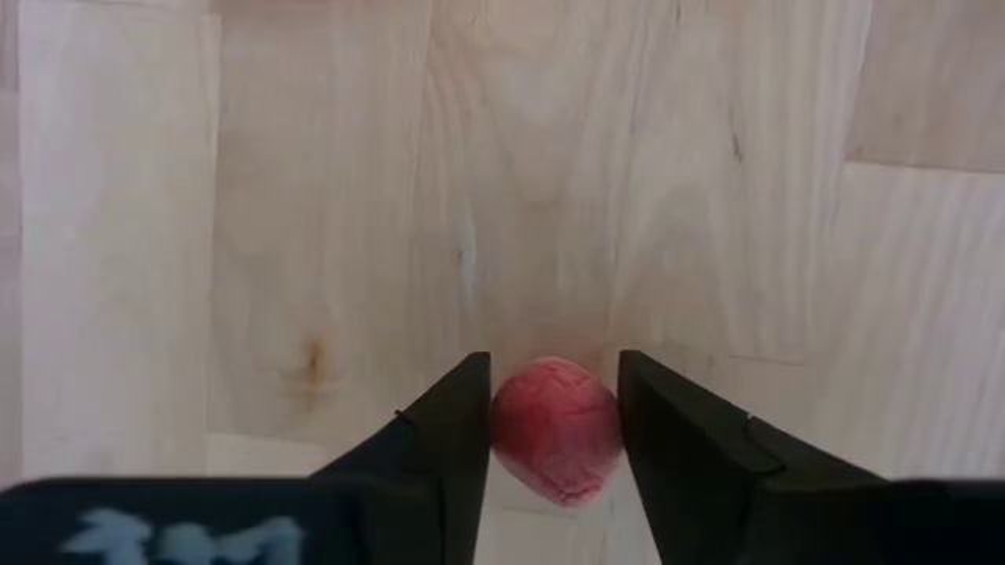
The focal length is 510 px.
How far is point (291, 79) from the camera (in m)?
0.11
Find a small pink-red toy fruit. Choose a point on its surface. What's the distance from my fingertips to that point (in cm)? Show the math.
Where the fingertips would meet: at (554, 373), depth ≈ 10.9 cm
Small pink-red toy fruit: at (553, 427), depth ≈ 9.4 cm
Forward = object depth - fingertip depth = 9.4 - 10.9 = -1.5 cm
Right of the fingertips ≈ -0.2 cm
Down from the fingertips ≈ 0.7 cm
Total distance = √(forward² + right² + down²) = √((-1.5)² + (-0.2)² + 0.7²) = 1.7 cm
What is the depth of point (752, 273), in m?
0.12
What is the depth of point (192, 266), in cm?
11.9
